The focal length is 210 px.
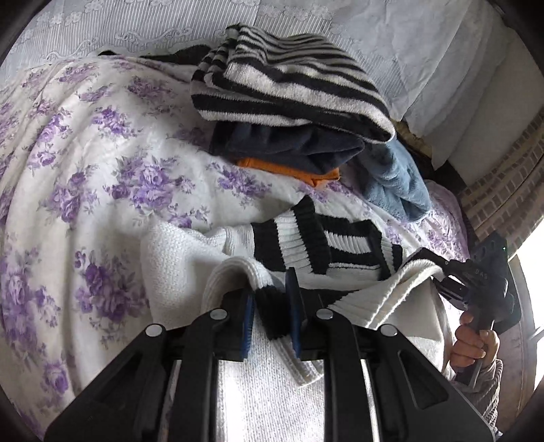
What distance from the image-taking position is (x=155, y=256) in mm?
96

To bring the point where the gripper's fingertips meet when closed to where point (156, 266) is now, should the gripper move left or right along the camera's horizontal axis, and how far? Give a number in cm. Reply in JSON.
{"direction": "left", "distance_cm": 5.9}

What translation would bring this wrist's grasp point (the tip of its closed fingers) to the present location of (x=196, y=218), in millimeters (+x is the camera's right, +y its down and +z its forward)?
(-58, -39, 29)

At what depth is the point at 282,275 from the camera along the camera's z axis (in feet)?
0.502

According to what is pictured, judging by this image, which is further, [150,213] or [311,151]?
[311,151]

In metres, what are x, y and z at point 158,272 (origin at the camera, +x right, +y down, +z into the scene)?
(-0.057, 0.025, 0.096)

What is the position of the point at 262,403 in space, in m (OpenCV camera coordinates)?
(-0.004, 0.098, 0.083)

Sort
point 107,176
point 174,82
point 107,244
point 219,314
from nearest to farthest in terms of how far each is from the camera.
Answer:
point 219,314 → point 107,244 → point 107,176 → point 174,82

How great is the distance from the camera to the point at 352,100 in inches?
6.01

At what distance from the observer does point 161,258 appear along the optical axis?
0.321ft

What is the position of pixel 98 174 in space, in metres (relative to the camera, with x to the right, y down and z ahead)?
(-0.134, -0.039, 0.121)

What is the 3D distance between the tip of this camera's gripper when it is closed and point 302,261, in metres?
0.049

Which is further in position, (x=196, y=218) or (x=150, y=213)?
(x=196, y=218)

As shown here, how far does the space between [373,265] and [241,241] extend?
154 mm

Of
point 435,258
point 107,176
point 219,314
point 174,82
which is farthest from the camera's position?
point 174,82

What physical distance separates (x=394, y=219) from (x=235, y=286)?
0.308 metres

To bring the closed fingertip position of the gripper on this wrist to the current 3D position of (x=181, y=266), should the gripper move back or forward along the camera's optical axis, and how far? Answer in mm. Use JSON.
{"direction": "back", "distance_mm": 27}

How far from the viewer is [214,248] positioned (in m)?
0.130

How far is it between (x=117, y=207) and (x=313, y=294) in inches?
5.75

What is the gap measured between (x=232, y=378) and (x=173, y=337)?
0.146 ft

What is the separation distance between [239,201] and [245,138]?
6.1 centimetres

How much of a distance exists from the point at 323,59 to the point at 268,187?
0.166 metres

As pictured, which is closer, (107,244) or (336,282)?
(107,244)

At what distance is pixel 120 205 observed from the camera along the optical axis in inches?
5.05

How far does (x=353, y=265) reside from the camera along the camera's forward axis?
19.5 centimetres

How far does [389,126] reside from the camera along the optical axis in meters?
0.176

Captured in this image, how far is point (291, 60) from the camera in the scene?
0.173 m
